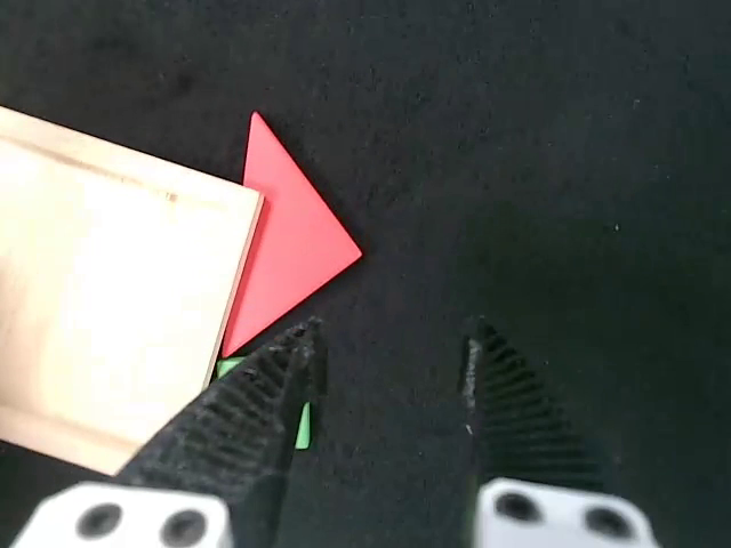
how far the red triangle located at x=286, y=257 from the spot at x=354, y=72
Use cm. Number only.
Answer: 7.7
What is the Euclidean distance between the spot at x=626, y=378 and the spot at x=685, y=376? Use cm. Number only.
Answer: 2.5
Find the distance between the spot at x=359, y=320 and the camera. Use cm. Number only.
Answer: 20.8
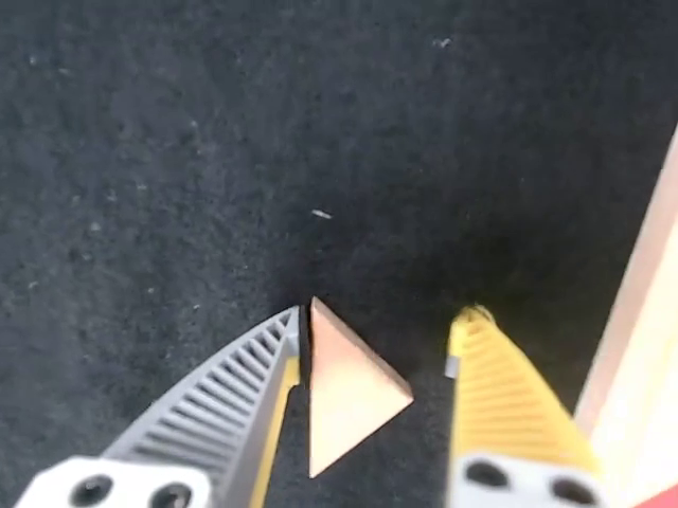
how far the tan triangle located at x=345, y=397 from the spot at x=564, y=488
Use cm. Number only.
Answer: 5.3
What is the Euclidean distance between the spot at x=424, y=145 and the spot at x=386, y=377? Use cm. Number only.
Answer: 5.4
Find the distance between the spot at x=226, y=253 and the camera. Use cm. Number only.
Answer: 10.6
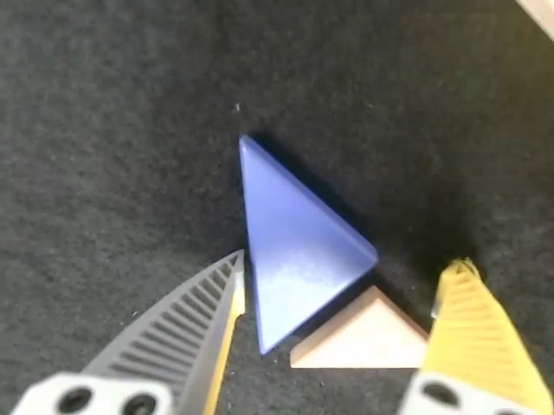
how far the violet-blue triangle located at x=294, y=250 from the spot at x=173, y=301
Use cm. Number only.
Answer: 3.3
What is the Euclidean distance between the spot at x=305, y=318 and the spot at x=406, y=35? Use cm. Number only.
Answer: 7.6
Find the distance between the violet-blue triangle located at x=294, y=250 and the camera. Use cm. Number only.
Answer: 10.3
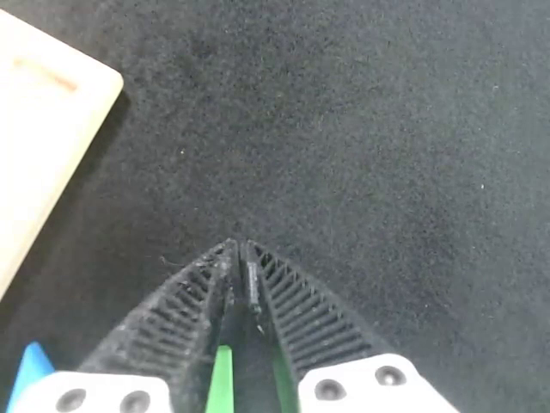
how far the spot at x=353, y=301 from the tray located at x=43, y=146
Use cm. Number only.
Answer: 12.5
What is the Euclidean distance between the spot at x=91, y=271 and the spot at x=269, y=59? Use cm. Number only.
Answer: 10.5
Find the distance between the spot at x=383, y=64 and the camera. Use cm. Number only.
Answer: 17.4
